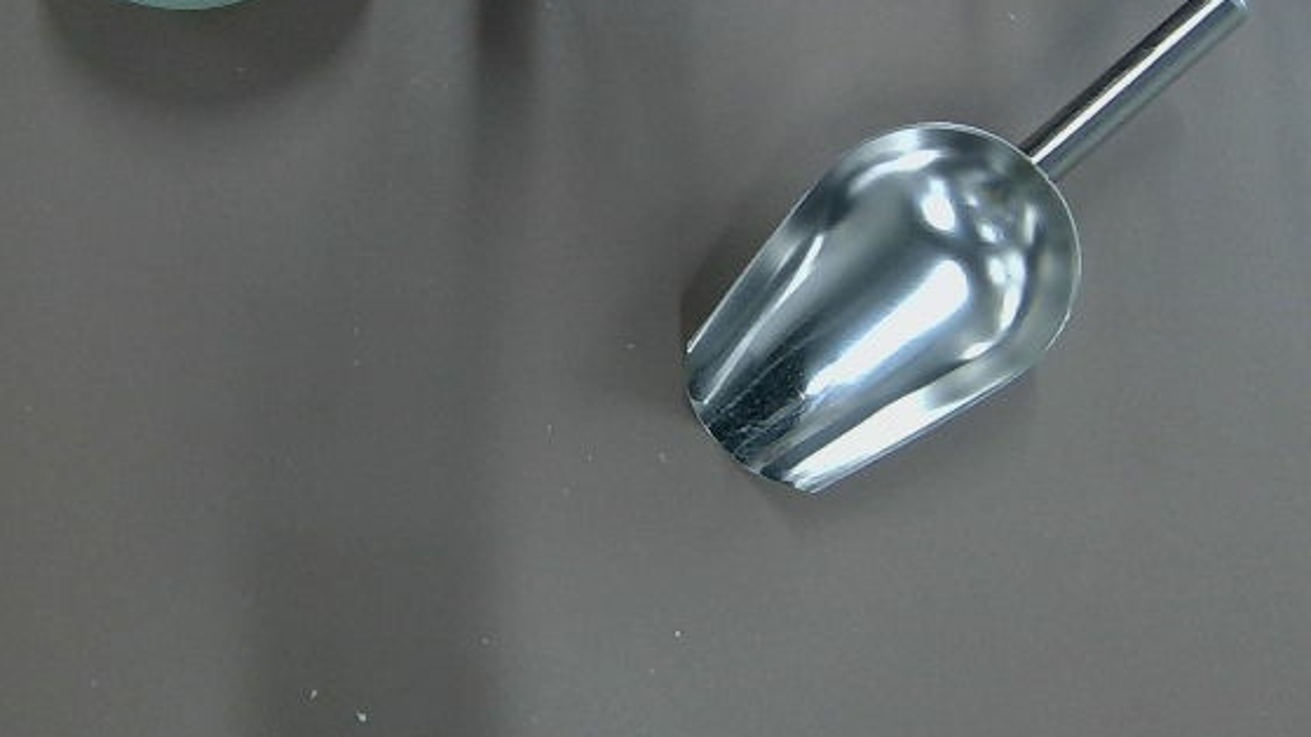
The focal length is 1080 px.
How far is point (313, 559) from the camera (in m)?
0.40
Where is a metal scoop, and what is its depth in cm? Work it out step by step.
Pixel: (890, 301)
Endpoints: (919, 126), (1049, 343)
Size in pixels = sqrt((1049 - 919)**2 + (343 - 126)**2) = 253 px
Actual size ~ 8.9 cm
Depth = focal length * actual size / size in pixels = 1080 * 8.9 / 253 = 38.0 cm
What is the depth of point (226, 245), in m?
0.42
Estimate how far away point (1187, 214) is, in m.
0.43
